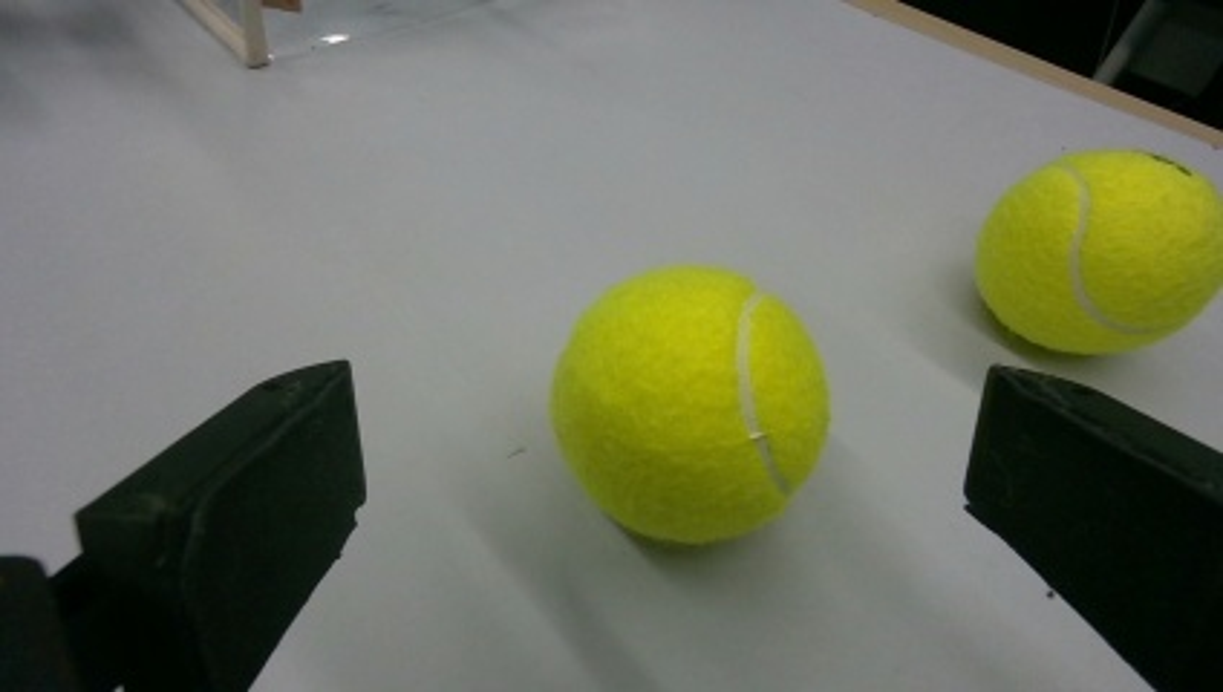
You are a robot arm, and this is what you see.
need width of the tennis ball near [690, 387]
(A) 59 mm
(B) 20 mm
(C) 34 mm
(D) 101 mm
A

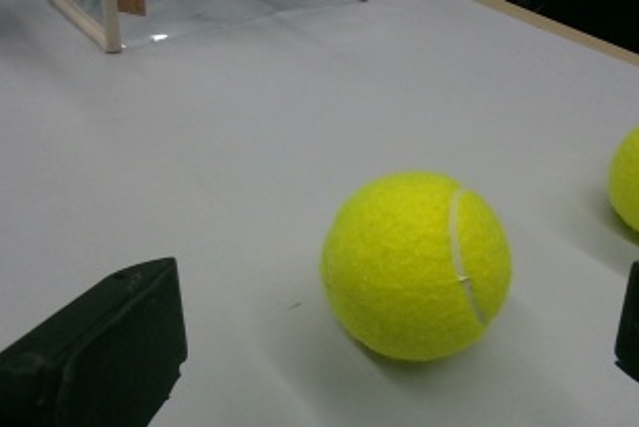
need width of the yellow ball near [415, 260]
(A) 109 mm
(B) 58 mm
B

